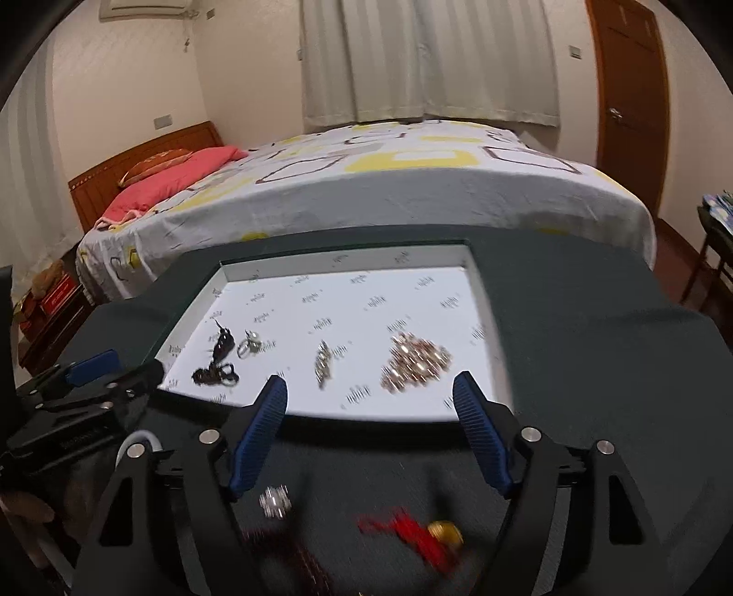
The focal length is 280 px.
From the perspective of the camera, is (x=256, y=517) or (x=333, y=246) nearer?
(x=256, y=517)

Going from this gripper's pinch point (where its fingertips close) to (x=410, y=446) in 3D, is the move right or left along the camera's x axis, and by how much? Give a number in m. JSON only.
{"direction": "right", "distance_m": 0.025}

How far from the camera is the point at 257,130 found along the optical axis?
1.681 metres

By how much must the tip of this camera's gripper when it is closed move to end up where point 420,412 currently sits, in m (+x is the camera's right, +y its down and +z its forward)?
(0.034, 0.037, 0.057)

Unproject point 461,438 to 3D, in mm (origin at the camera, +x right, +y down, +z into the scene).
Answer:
(60, 86, 165)

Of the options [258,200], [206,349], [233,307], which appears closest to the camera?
[206,349]

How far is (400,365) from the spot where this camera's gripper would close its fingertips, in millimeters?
88

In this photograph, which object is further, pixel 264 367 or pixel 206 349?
pixel 206 349

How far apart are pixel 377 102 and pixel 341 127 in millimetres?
306

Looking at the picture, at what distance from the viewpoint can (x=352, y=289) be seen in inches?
12.09

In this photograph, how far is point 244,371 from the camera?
0.237 metres

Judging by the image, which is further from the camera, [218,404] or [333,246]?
[333,246]

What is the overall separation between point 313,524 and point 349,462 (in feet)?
0.166

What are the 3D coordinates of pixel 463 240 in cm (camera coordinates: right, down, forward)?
(10.2, -7.4, 29.3)

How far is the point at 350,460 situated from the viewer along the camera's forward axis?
0.168m

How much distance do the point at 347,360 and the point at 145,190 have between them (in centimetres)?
130.5

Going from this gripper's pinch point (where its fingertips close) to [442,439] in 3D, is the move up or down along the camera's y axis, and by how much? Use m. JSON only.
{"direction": "down", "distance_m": 0.050}

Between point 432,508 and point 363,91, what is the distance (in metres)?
1.891

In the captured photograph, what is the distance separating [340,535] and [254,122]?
90.82 inches

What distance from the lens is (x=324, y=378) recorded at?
221mm

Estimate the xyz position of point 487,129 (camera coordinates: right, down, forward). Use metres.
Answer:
(0.588, -0.898, 1.120)

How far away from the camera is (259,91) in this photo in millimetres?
1467

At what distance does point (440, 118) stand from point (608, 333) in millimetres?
1701

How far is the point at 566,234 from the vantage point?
0.395m

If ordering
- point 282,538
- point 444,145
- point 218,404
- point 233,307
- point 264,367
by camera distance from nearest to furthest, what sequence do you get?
point 282,538 < point 218,404 < point 264,367 < point 233,307 < point 444,145

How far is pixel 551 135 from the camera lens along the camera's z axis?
51.15 inches

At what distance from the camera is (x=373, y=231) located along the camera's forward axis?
1.462ft
